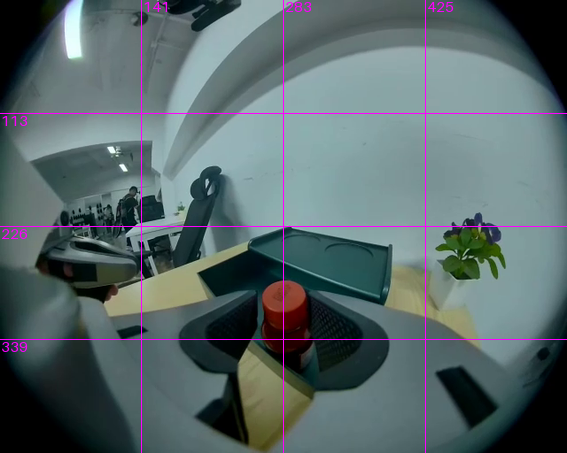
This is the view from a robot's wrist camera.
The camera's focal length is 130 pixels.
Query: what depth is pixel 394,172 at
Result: 24.2 centimeters
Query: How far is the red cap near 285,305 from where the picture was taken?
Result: 8.8 centimeters
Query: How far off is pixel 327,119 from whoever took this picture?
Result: 30.4 centimeters
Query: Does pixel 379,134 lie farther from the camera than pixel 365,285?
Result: Yep
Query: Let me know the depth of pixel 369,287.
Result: 13.0 centimeters
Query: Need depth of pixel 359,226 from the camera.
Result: 32.5 centimeters
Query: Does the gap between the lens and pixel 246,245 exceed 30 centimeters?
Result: Yep
